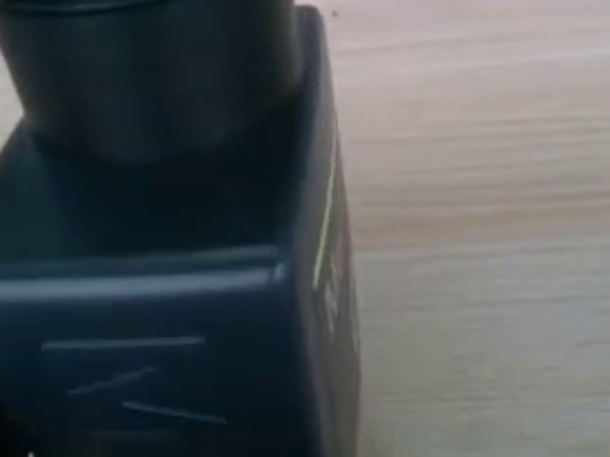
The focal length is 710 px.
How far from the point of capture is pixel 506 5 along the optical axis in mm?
339

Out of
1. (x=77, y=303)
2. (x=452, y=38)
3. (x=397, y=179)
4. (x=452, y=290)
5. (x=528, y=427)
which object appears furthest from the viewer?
(x=452, y=38)

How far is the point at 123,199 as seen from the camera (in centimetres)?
6.7

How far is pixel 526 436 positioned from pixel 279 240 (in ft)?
0.410

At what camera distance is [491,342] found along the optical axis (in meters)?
0.185

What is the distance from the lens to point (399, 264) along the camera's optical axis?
21.2 centimetres

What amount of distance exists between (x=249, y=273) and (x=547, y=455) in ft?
0.410

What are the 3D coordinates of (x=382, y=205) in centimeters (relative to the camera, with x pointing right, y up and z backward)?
(2.5, 0.7, -23.3)

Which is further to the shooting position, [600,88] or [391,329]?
[600,88]

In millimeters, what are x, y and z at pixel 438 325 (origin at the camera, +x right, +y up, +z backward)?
(36, -27, -192)

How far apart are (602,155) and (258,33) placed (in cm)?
20.2

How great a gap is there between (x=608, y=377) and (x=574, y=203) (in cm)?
6.9

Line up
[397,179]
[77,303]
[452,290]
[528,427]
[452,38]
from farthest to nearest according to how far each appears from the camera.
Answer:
1. [452,38]
2. [397,179]
3. [452,290]
4. [528,427]
5. [77,303]

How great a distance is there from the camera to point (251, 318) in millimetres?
62

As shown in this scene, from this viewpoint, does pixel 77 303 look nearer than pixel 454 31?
Yes

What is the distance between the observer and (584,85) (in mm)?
278

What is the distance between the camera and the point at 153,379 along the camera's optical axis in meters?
0.068

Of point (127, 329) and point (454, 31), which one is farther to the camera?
point (454, 31)

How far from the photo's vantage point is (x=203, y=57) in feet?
0.226

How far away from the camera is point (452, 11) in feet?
1.119

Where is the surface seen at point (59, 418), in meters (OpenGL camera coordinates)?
(-0.025, -0.020, -0.073)

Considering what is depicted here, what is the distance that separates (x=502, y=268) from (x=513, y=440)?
0.190ft
